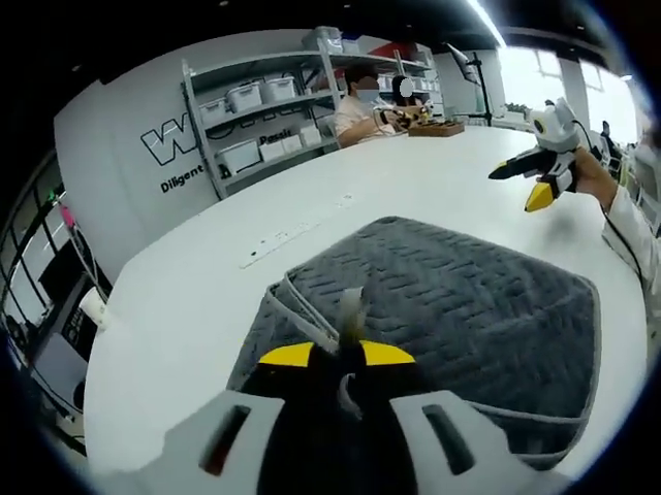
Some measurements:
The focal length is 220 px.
- Between the wooden tray at (437,129) and the person at (355,103), how much farther out is the latter?
- about 29.3 cm
- Between the grey ribbed towel at (466,298) and the pale strip at (279,241), how much farther out is the latter?
- about 19.4 cm
- Between the white round table at (207,267) and pixel (321,129), how much farther out is the latter?
- about 222.1 cm
- Between pixel (472,245) and pixel (459,102), how much farther out is the latter?
- about 358.1 cm
- Between pixel (221,123) and pixel (423,71), how much farther out is the latter?
- about 177.2 cm
- How far is the pale strip at (279,241) to the grey ribbed towel at (466,298)?
- about 29.1 cm
